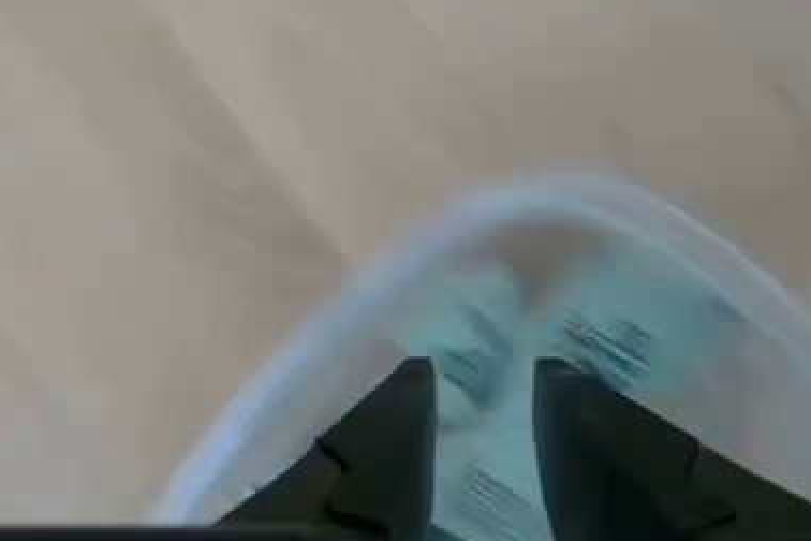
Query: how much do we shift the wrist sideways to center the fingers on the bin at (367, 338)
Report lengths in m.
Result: left: 0.022
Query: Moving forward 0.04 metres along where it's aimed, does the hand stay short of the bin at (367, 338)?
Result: Yes.
